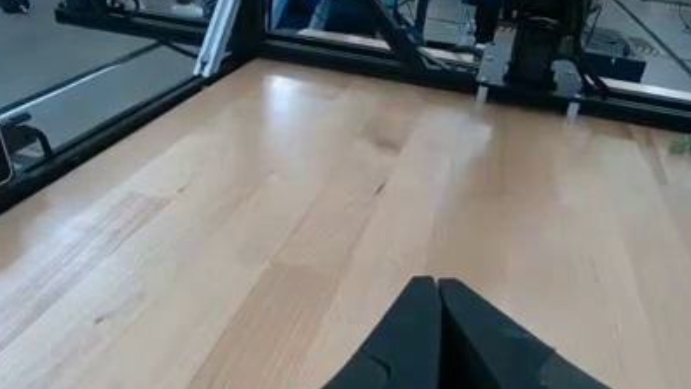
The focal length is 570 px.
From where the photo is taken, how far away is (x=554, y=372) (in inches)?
2.66

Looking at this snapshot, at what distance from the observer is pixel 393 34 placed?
0.679m

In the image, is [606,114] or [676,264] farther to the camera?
[606,114]

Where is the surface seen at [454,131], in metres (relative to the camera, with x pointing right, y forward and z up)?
(0.114, 0.592, 0.065)

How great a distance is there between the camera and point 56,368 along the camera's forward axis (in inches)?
10.75

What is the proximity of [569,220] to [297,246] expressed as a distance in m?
0.225

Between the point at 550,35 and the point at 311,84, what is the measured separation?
0.912 feet

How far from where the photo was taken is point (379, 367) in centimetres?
7.0

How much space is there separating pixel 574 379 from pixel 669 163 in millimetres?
588

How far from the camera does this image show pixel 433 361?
0.072 meters

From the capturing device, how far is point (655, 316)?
35.2 centimetres

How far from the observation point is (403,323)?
0.085 metres

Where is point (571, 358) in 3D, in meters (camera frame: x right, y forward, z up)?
(0.127, 0.311, -0.092)

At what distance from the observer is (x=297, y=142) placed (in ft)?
1.769

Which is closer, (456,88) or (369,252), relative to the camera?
(369,252)

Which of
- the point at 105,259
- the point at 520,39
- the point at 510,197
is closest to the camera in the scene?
the point at 105,259

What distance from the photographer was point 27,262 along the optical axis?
1.129 feet

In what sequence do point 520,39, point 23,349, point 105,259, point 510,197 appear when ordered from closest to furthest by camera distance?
1. point 23,349
2. point 105,259
3. point 510,197
4. point 520,39

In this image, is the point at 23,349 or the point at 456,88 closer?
the point at 23,349

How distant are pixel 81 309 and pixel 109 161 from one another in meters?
0.191

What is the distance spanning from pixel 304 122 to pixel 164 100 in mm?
140

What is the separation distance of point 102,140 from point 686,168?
55.5cm

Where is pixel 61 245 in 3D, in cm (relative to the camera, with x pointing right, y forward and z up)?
(-17.8, 36.2, -3.2)
